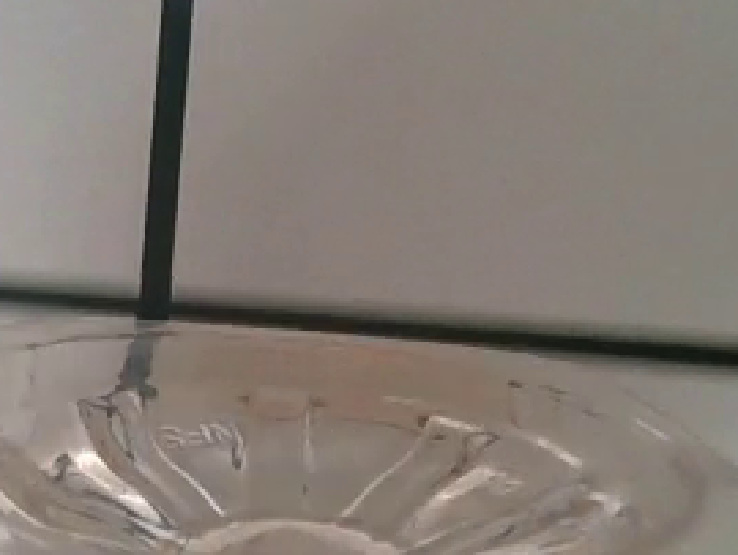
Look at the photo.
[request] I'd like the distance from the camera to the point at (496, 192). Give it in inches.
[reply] 5.4 in.
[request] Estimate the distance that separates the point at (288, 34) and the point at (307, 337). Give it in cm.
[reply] 3.8 cm.
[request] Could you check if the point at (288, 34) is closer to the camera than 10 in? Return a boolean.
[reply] True
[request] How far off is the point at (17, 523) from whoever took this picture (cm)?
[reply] 12.9 cm.
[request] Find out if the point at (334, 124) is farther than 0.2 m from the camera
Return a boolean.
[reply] False
